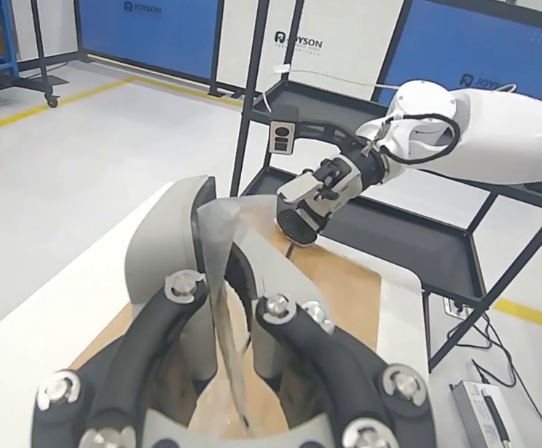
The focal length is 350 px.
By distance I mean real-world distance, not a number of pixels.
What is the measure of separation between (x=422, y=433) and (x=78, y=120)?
9.146 ft

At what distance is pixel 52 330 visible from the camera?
455 mm

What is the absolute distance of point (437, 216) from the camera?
2202 millimetres

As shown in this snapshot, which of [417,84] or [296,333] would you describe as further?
[417,84]

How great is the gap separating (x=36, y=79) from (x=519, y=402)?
3443 mm

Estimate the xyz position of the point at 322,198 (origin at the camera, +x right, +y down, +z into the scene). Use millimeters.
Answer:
(62, -30, 428)

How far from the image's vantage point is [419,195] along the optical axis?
94.09 inches

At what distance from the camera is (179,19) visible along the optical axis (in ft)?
9.802

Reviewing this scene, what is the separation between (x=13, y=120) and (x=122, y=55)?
1.536m

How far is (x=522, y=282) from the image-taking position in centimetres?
182.9

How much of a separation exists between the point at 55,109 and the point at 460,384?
2.908 metres

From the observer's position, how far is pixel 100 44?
3310 millimetres

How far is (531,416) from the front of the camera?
1.219 metres

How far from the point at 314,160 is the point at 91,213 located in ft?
5.034

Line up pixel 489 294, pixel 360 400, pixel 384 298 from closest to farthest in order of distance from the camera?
pixel 360 400
pixel 384 298
pixel 489 294

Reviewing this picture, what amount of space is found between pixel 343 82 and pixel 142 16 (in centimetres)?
195.7

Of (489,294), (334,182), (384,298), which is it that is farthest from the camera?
(489,294)

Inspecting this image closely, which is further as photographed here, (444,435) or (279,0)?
(279,0)

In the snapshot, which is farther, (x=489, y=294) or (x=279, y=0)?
(x=279, y=0)

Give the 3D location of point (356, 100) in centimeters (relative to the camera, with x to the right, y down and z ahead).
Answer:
(27.7, -40.0, 113.7)

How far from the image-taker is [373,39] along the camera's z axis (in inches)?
105.97

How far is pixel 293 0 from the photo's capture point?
8.807ft

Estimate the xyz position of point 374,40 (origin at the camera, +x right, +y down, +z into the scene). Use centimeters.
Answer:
(80.8, -142.1, 269.4)
